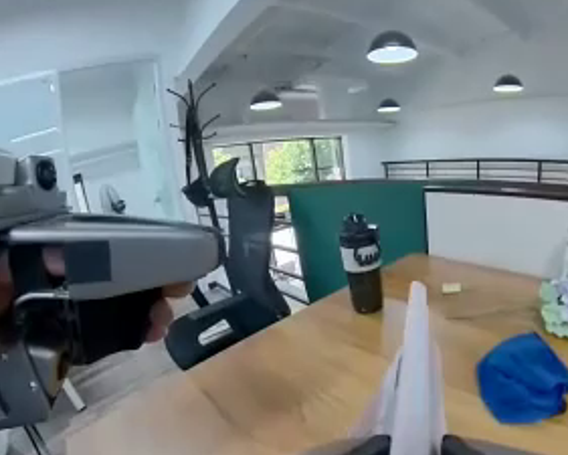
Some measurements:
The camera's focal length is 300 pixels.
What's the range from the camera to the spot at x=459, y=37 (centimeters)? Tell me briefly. Looks like 432 centimetres.
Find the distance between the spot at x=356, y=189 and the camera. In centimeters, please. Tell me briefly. Depth: 112 centimetres.
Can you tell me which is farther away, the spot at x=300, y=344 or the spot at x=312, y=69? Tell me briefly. Probably the spot at x=312, y=69.
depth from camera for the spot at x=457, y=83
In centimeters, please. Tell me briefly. It's 516 centimetres away.
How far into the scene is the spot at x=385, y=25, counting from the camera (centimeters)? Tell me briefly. About 425 centimetres.
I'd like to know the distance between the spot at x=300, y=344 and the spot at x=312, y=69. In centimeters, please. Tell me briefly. Straight line: 606 centimetres.
